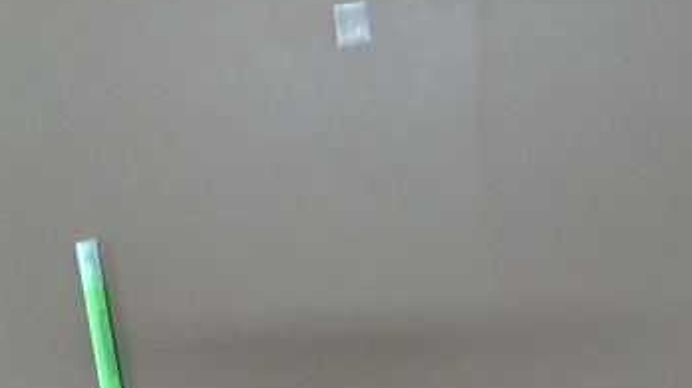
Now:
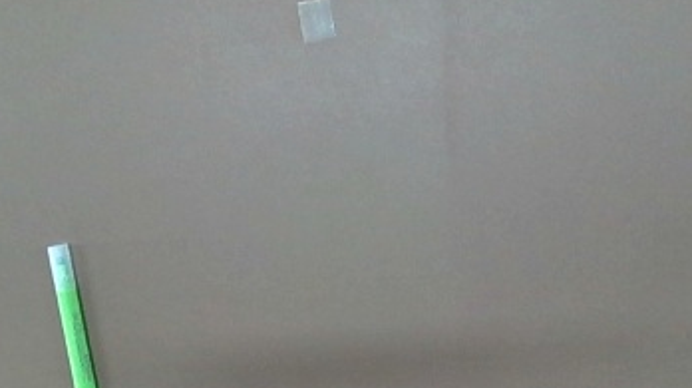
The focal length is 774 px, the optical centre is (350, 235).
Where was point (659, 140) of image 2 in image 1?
[690, 154]
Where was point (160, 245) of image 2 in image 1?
[188, 245]
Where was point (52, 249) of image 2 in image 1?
[80, 245]
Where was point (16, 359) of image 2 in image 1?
[41, 354]
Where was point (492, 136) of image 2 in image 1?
[523, 145]
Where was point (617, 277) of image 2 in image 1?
[643, 289]
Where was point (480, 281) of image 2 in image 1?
[507, 289]
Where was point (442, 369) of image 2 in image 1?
[466, 375]
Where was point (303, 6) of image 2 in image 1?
[338, 10]
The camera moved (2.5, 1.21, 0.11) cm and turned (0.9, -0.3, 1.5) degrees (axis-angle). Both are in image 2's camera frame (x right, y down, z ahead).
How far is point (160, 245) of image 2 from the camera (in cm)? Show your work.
In image 1: (188, 245)
Lens distortion: small
Corrected for the turn = (188, 245) rotated by (-0.9, 0.3, -1.5) degrees = (193, 261)
Disparity in x = 193 - 160 = 33 px
Pixels from centre = 193 - 350 = -157 px
Depth = (focal length * move right - pixels from centre * move ahead) / disparity = (774 * 2.5 - (-157) * 0.11) / 33 = (1935 - (-17.27)) / 33 = 1952.27 / 33 = 59.2 cm
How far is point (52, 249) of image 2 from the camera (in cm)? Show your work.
In image 1: (80, 245)
Lens distortion: small
Corrected for the turn = (80, 245) rotated by (-0.9, 0.3, -1.5) degrees = (85, 264)
Disparity in x = 85 - 52 = 33 px
Pixels from centre = 85 - 350 = -265 px
Depth = (focal length * move right - pixels from centre * move ahead) / disparity = (774 * 2.5 - (-265) * 0.11) / 33 = (1935 - (-29.15)) / 33 = 1964.15 / 33 = 59.5 cm
